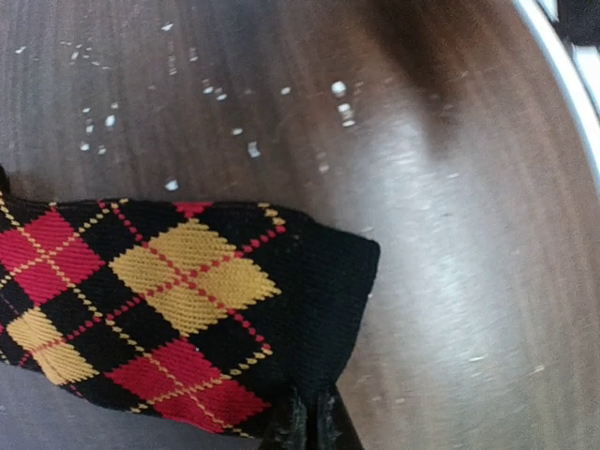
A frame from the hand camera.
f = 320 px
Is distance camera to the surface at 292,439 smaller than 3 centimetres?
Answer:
no
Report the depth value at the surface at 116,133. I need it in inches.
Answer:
approx. 4.0 inches
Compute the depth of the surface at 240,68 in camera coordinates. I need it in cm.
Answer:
approx. 10.0 centimetres
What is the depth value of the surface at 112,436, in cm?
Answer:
approx. 9.6 centimetres
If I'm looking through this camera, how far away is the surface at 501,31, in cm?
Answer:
approx. 10.0 centimetres
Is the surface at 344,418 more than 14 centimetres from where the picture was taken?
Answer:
no
